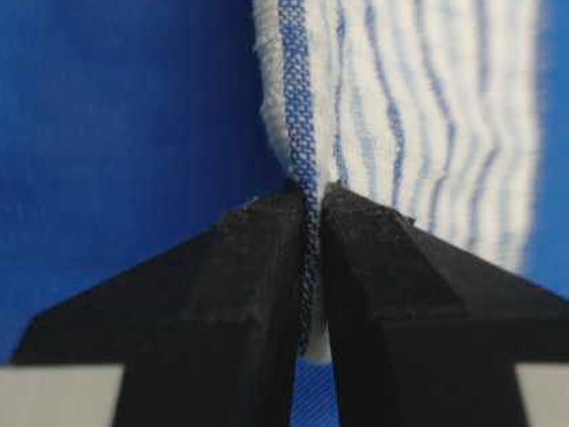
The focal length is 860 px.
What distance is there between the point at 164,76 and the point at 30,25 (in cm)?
4.2

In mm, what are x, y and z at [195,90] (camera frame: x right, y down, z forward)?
(-27, -37, 259)

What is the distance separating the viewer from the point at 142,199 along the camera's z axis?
25.5cm

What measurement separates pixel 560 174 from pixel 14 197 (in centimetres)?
16.7

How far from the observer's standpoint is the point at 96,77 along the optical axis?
0.838 ft

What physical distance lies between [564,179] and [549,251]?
0.077 ft

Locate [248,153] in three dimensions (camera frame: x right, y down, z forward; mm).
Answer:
(-11, -18, 259)

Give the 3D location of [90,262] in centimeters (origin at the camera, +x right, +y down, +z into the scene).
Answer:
(-5.7, 1.4, 25.2)

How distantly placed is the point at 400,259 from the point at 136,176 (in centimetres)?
16.2

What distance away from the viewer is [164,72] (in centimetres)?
25.9

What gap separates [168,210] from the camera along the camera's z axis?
10.07 inches

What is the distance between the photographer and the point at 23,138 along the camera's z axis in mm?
251

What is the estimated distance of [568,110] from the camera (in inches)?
10.83

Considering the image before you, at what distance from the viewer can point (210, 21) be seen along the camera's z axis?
0.260 meters

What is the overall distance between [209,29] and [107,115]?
4.1 centimetres

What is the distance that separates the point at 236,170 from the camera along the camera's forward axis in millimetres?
258

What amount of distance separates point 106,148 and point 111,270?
0.036m

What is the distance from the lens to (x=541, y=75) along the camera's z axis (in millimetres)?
273
